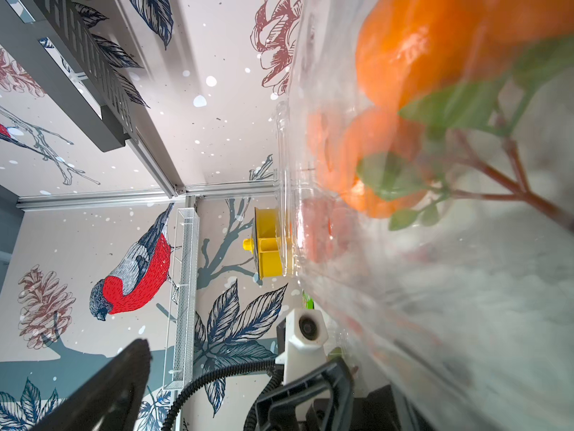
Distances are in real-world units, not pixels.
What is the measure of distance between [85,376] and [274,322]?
21.75 inches

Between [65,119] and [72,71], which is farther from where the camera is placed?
[65,119]

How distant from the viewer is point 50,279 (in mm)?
715

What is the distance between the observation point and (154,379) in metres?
0.655

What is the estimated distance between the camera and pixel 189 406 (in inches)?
25.45

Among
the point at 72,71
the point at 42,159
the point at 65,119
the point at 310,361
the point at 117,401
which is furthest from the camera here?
the point at 42,159

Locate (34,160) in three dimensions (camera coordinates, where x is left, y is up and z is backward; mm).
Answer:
(722, 146, -633)

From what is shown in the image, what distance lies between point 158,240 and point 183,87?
1.605 feet

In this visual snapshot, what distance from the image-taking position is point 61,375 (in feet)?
2.093

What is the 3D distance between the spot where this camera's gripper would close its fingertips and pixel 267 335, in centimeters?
69.4

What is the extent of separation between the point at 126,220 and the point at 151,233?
0.349ft

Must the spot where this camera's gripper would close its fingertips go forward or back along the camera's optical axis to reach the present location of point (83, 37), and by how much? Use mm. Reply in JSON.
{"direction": "forward", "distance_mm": 223}

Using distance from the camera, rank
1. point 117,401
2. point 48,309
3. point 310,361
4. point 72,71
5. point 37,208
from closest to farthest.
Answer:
point 117,401
point 310,361
point 72,71
point 48,309
point 37,208

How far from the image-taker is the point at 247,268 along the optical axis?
2.589 feet

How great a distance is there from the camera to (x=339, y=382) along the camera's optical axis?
0.122 metres

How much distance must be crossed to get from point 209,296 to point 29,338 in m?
0.532

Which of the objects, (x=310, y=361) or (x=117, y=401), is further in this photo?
(x=310, y=361)

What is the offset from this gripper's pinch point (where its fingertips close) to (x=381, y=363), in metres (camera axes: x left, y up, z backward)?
(-0.065, -0.036, -0.060)

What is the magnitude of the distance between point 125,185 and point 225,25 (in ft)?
2.008

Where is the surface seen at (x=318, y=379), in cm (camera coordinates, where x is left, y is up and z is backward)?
(-1.6, -8.3, -13.4)

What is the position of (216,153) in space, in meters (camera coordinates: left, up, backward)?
(0.213, 0.175, -0.709)

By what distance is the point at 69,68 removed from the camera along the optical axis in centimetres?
27.6

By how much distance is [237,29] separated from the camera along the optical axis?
0.420m

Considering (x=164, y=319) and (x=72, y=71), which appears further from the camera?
(x=164, y=319)

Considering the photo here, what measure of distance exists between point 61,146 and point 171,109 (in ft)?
1.124

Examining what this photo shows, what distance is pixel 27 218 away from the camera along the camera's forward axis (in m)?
0.767

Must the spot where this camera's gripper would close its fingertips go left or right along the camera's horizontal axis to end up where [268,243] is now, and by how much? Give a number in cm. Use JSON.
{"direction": "left", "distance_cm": 3.3}
